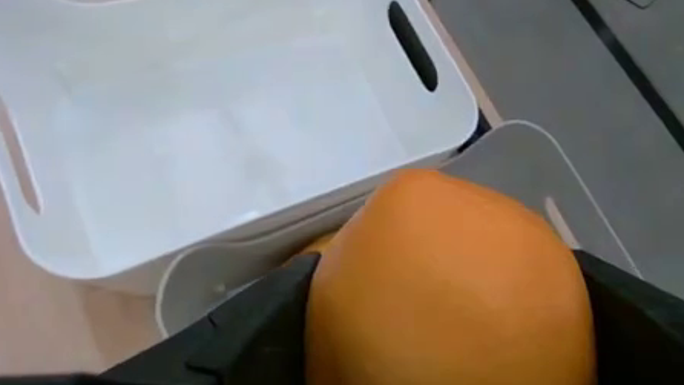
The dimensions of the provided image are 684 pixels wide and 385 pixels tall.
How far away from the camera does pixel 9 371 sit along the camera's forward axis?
237 millimetres

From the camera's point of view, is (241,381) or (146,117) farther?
(146,117)

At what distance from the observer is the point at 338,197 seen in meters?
0.220

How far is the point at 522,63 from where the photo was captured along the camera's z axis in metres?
1.531

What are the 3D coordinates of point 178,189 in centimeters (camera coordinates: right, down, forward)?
(-8.7, -0.2, 27.9)

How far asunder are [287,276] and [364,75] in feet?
0.820

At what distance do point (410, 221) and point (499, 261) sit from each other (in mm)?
15

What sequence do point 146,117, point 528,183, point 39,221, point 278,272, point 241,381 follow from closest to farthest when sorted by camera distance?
point 241,381 → point 278,272 → point 39,221 → point 528,183 → point 146,117

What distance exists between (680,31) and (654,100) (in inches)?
16.05

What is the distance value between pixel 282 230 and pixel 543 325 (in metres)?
0.160

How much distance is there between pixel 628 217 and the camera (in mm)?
1371

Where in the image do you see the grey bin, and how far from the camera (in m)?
(520, 166), 0.259 m

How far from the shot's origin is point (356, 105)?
0.319m

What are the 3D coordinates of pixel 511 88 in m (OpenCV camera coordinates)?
(0.519, -0.319, 1.482)

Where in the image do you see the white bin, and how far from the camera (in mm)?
[190,125], 295 mm

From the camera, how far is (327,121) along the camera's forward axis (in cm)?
31.2

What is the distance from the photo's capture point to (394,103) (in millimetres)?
304

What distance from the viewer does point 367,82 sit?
324mm

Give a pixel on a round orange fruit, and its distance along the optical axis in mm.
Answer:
(442,302), 73 mm

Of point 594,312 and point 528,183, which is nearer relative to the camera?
point 594,312
